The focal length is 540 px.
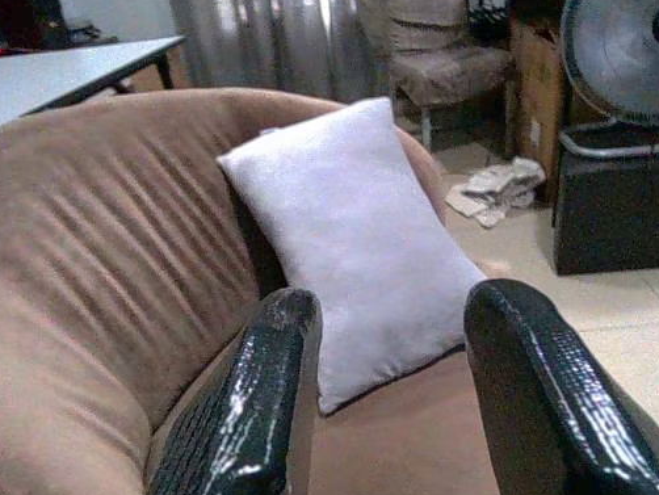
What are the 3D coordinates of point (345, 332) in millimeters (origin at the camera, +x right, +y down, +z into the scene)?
(20, 102, 638)

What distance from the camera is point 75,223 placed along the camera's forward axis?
2.122 ft

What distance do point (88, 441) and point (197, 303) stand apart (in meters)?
0.286

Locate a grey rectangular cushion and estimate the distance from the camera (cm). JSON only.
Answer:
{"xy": [356, 239], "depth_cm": 68.1}

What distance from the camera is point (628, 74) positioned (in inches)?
48.85

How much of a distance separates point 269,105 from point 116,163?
0.273 meters

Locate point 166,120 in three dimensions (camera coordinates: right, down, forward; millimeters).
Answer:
(-240, -187, 801)

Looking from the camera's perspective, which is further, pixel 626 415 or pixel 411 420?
pixel 411 420

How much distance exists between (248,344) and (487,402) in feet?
0.144

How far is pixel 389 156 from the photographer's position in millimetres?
761

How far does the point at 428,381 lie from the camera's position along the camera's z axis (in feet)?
2.177

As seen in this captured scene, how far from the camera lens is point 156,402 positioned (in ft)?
2.235

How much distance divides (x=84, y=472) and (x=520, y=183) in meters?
1.582

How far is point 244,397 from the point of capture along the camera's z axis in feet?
0.212

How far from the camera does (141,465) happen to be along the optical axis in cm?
59.9

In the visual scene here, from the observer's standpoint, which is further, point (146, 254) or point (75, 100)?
point (75, 100)

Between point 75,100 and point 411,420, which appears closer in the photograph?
point 411,420

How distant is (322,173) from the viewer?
0.726m
